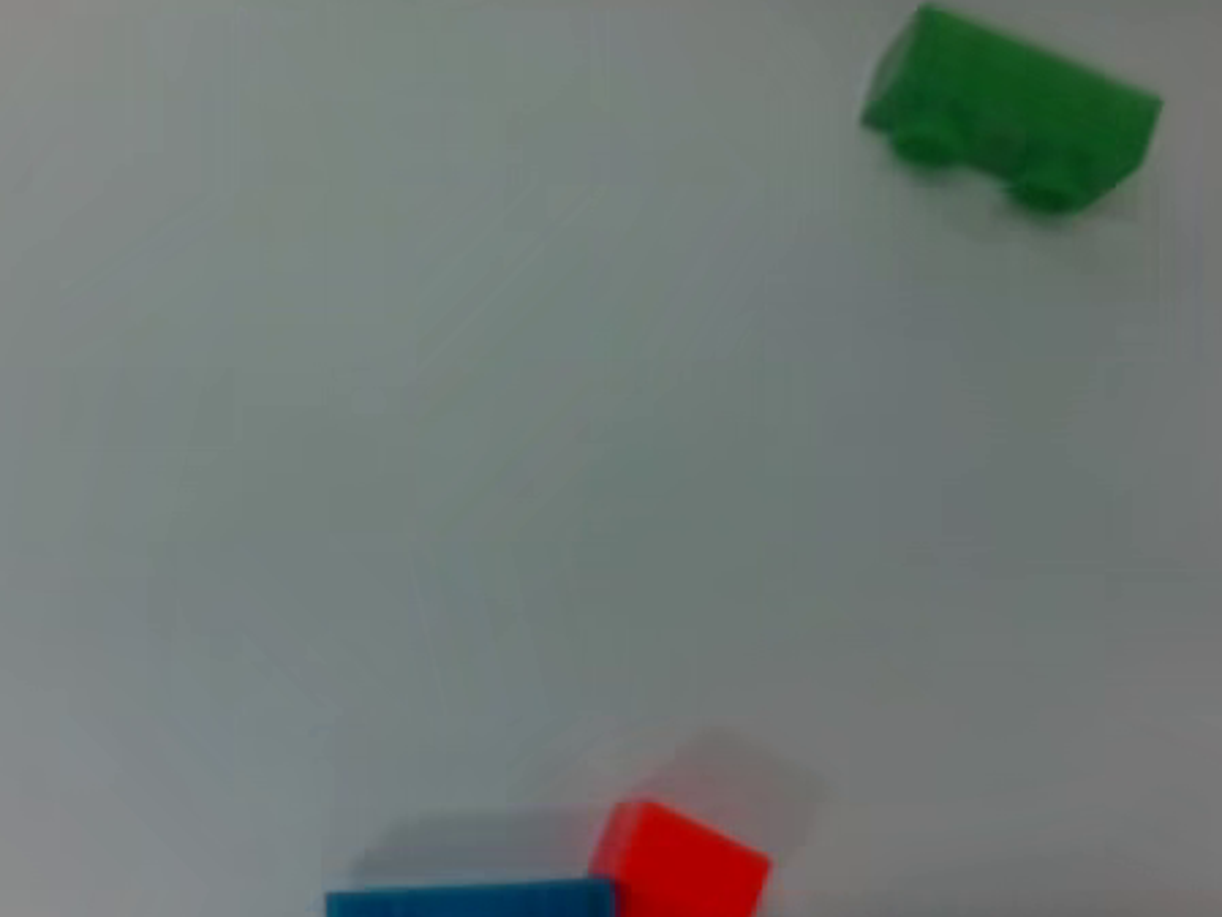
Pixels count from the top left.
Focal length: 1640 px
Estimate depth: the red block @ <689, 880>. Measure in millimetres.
179 millimetres
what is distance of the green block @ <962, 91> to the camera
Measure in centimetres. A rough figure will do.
20 centimetres
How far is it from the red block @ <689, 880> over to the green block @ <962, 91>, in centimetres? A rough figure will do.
10 centimetres
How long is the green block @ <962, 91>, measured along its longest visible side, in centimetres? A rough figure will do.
3 centimetres
